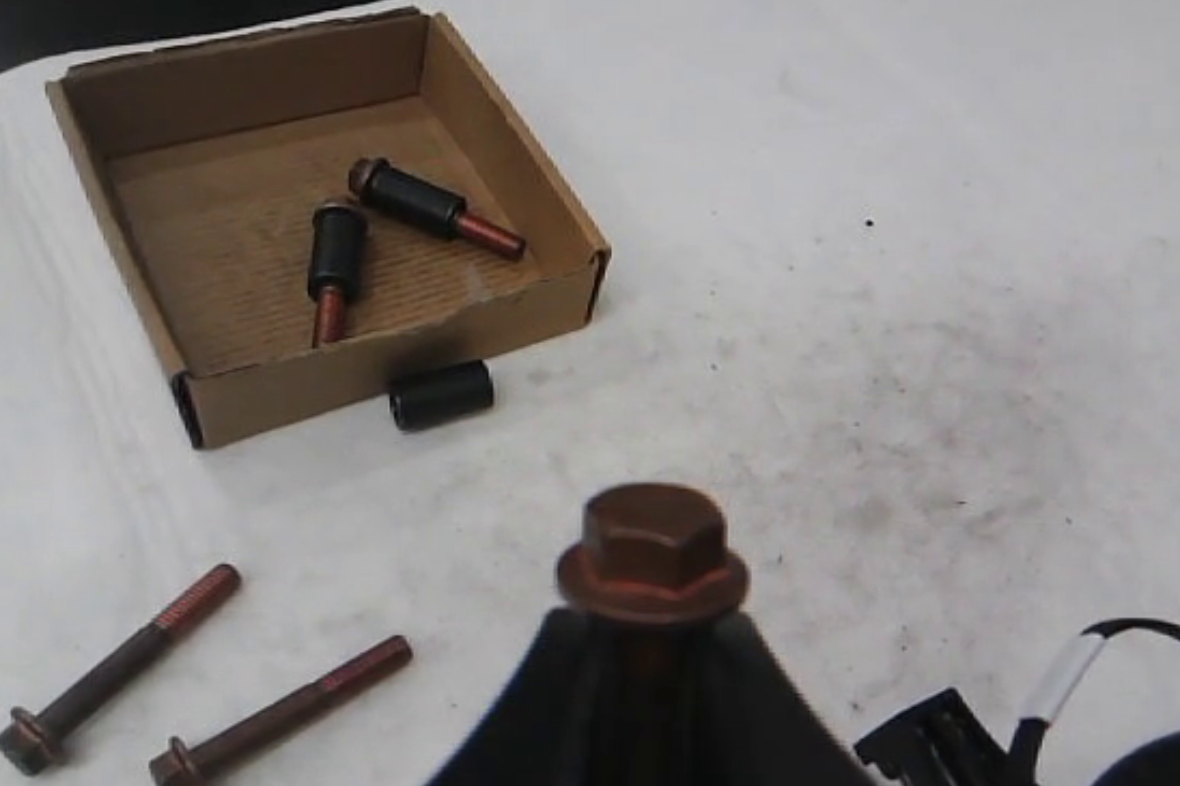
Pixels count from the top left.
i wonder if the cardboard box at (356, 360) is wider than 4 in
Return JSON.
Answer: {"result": true}
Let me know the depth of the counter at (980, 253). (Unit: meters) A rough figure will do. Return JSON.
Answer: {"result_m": 0.47}
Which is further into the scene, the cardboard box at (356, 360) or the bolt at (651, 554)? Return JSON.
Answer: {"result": "cardboard box"}
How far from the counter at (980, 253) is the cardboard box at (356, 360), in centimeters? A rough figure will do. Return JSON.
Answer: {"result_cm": 28}
